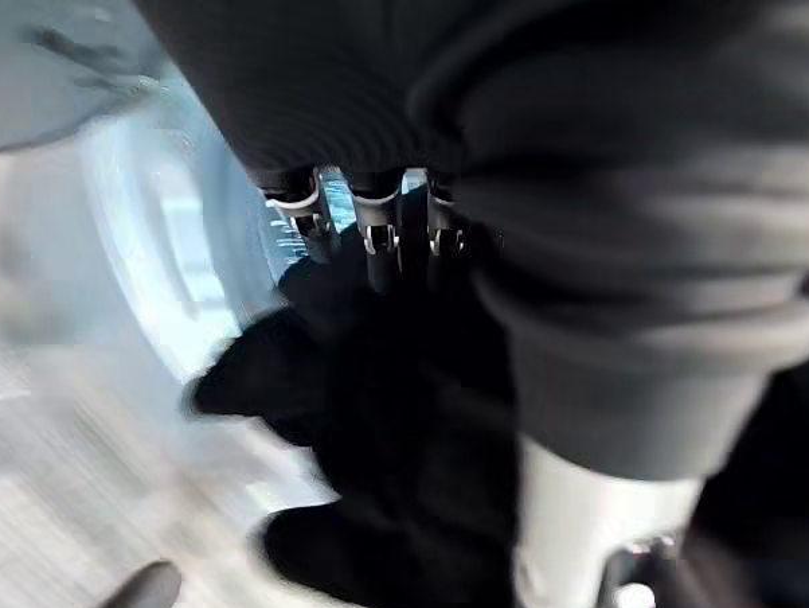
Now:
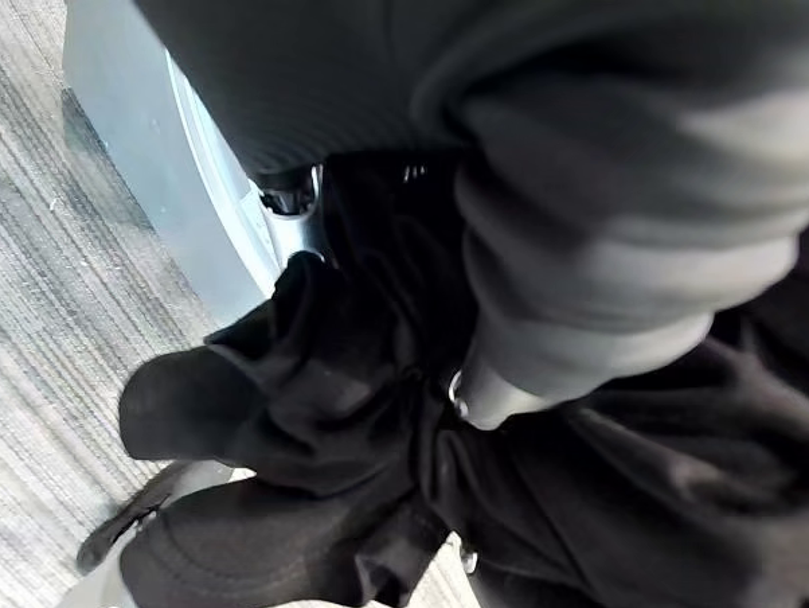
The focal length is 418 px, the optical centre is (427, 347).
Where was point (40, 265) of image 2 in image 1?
out of view
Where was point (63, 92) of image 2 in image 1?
out of view
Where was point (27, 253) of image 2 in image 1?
out of view
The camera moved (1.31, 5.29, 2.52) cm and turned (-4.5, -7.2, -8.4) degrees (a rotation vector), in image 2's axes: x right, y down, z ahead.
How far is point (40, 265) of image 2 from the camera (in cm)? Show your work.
Same point in image 1: out of view, so can't triangulate
Depth ≈ 43.8 cm
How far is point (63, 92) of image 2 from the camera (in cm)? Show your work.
Same point in image 1: out of view, so can't triangulate
Depth ≈ 45.1 cm
